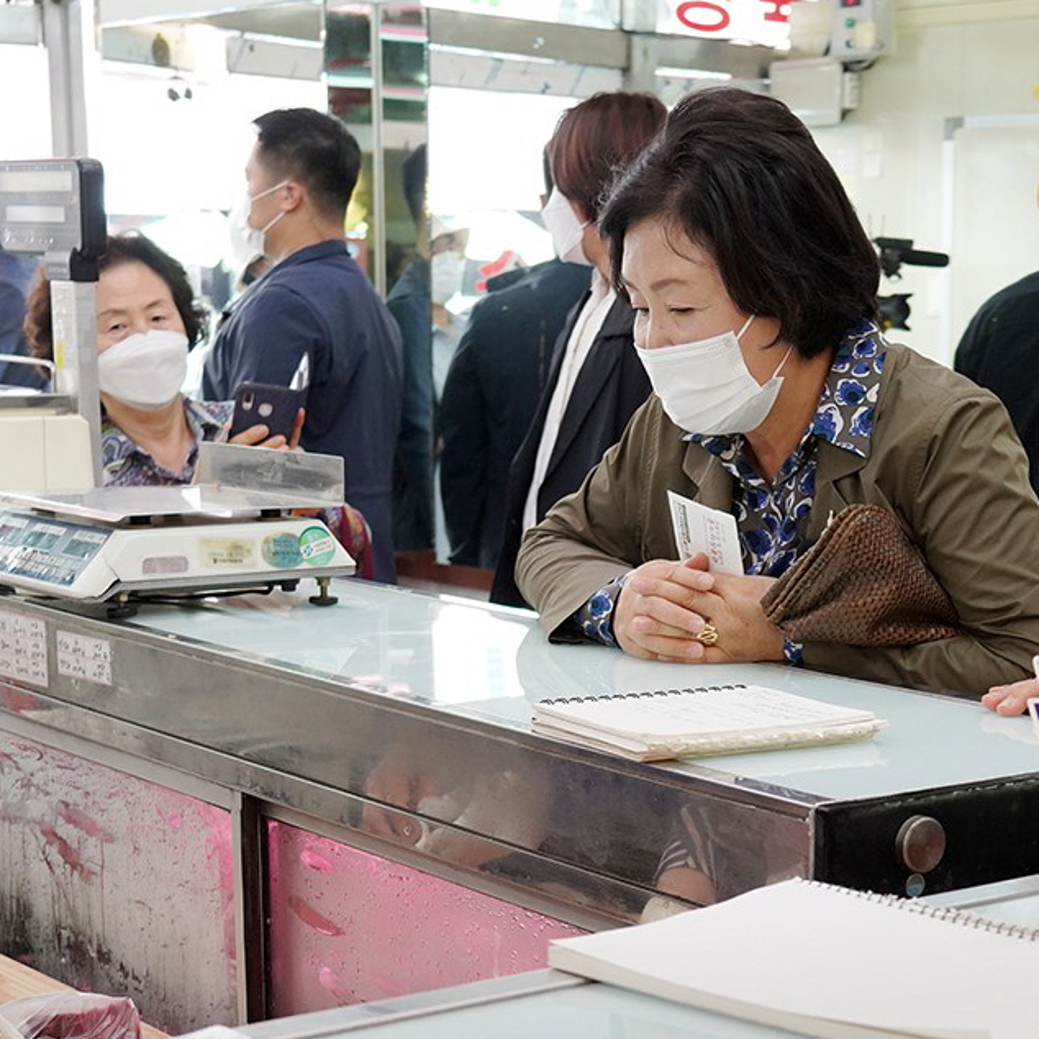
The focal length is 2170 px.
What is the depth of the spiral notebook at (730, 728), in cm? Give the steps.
Edges: (564, 736), (872, 712)
Real span ≈ 27.6 cm
Span in pixels = √((872 − 564)² + (736 − 712)²) = 309 px
Depth = focal length × real span / span in pixels = 2170 × 27.6 / 309 = 193.8 cm
